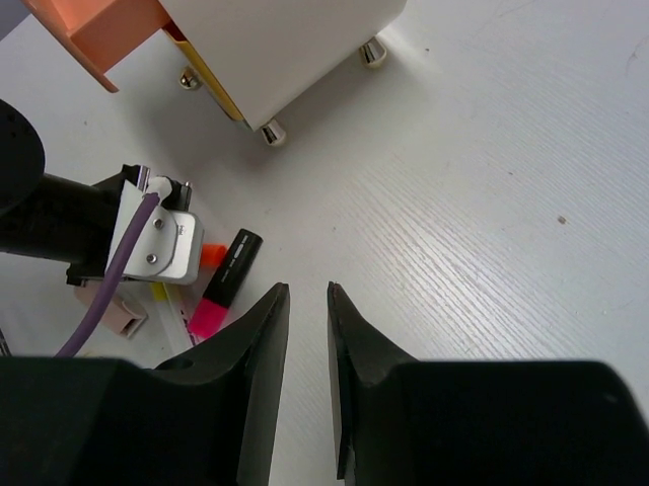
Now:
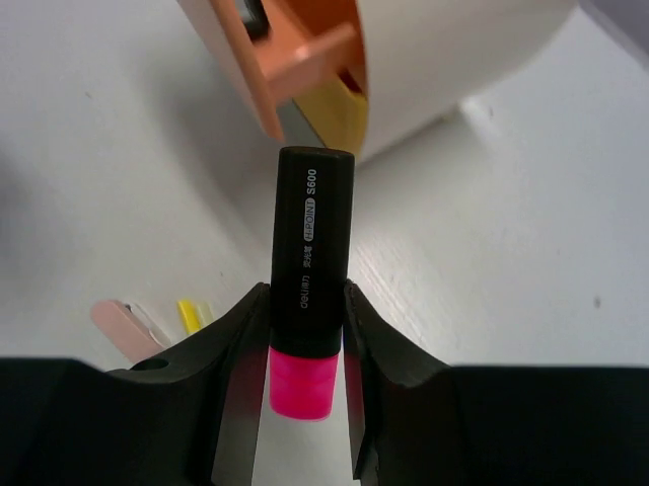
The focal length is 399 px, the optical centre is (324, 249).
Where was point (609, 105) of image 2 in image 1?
[561, 11]
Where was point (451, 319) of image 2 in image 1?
[394, 260]
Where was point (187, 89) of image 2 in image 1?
[155, 100]
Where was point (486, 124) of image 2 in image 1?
[421, 63]
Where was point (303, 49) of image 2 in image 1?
[102, 7]
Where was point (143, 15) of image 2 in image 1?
hidden
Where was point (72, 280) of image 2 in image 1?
hidden
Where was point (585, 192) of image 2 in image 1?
[537, 107]
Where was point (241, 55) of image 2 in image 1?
[43, 21]
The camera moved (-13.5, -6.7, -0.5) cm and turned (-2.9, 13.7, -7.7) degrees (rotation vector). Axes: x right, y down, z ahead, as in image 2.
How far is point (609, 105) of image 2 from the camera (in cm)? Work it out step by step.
Match in image 1: (561, 11)
Lens distortion: small
Without the rotation = (561, 11) rotated by (2.9, -13.7, 7.7) degrees = (478, 37)
Disparity in x = 478 - 609 = -131 px
Pixels from centre = 478 - 324 = 154 px
Depth = (focal length × move right - pixels from centre × move ahead) / disparity = (399 × (-13.5) - 154 × (-0.5)) / (-131) = (-5386.5 - (-77)) / (-131) = -5309.5 / (-131) = 40.5 cm
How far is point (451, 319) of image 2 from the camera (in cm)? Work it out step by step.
Match in image 1: (394, 260)
Lens distortion: small
Without the rotation = (394, 260) rotated by (2.9, -13.7, 7.7) degrees = (297, 243)
Disparity in x = 297 - 451 = -154 px
Pixels from centre = 297 - 324 = -27 px
Depth = (focal length × move right - pixels from centre × move ahead) / disparity = (399 × (-13.5) - (-27) × (-0.5)) / (-154) = (-5386.5 - 13.5) / (-154) = -5400 / (-154) = 35.1 cm
